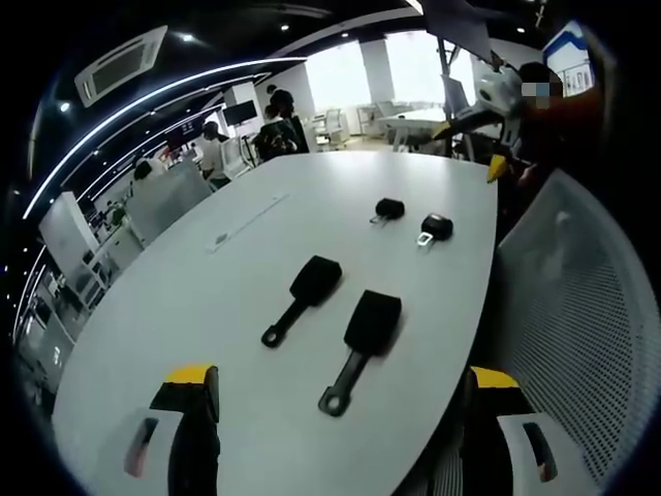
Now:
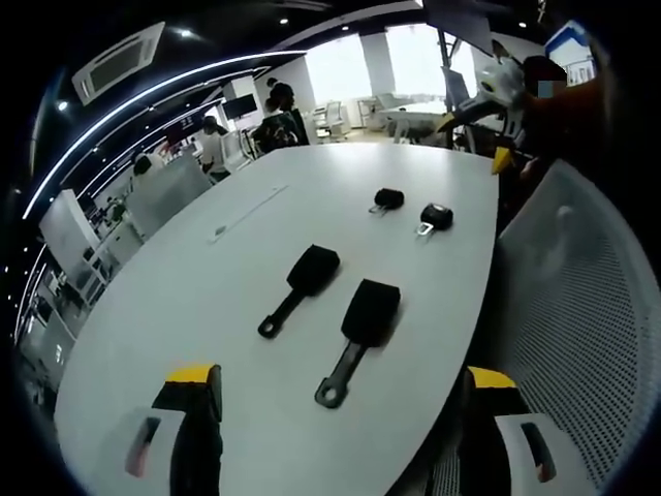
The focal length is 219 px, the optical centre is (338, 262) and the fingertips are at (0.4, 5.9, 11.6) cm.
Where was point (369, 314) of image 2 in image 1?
[371, 324]
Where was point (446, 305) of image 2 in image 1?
[447, 314]
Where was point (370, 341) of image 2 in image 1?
[372, 350]
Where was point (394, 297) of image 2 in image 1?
[395, 307]
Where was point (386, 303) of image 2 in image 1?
[388, 313]
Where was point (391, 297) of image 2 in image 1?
[393, 307]
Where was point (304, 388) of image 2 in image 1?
[306, 396]
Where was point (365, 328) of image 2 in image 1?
[367, 338]
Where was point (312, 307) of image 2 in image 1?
[315, 317]
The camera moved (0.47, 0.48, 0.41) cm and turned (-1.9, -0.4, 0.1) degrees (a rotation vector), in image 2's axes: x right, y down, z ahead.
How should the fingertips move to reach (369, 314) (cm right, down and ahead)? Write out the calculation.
In image 1: (371, 324)
Lens distortion: small
Without the rotation = (371, 324) rotated by (1.9, 0.4, -0.1) degrees = (372, 316)
Shift in x = 372 - 369 = 3 px, too small to triangulate
Estimated depth ≈ 23.3 cm
Right of the camera ≈ 3.3 cm
Down from the camera ≈ 5.7 cm
Offset = (right, down, depth) - fingertips = (3.3, 5.7, 23.3) - (0.4, 5.9, 11.6) = (2.9, -0.2, 11.7) cm
Between the fingers? no
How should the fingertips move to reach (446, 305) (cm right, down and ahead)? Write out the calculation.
In image 1: (447, 314)
Lens distortion: too large to triangulate
Estimated depth ≈ 24.6 cm
Right of the camera ≈ 13.4 cm
Down from the camera ≈ 5.4 cm
Offset = (right, down, depth) - fingertips = (13.4, 5.4, 24.6) - (0.4, 5.9, 11.6) = (13.0, -0.5, 13.0) cm
Between the fingers? no
